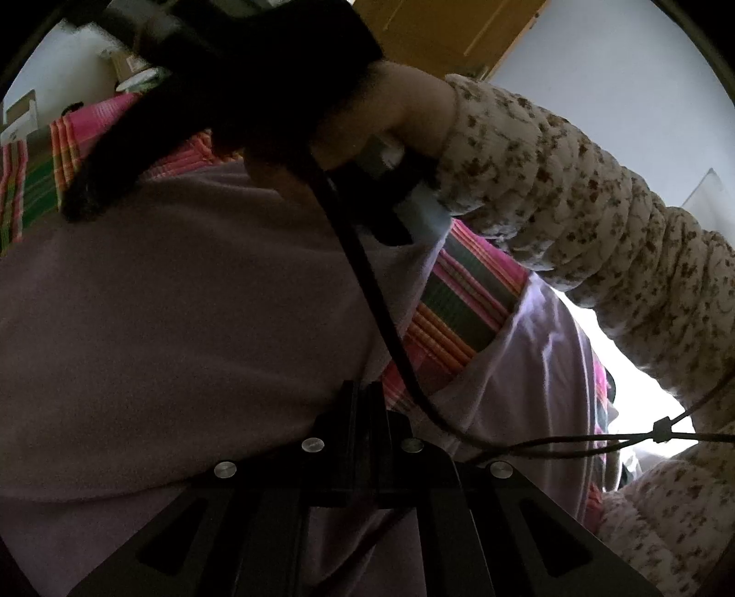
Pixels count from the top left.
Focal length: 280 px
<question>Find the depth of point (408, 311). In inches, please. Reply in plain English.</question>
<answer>In this image, the depth of point (408, 311) is roughly 6.0 inches.</answer>
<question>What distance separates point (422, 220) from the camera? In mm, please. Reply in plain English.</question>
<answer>The camera is separated from point (422, 220) by 103 millimetres.</answer>
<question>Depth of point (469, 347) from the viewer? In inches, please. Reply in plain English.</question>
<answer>Looking through the camera, point (469, 347) is about 6.2 inches away.</answer>
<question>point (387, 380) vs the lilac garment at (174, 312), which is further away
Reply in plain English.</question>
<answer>Between point (387, 380) and the lilac garment at (174, 312), the one lying at greater depth is point (387, 380).</answer>
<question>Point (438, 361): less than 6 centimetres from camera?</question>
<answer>Nope.</answer>
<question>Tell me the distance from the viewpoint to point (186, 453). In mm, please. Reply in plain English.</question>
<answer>Point (186, 453) is at a depth of 72 millimetres.</answer>
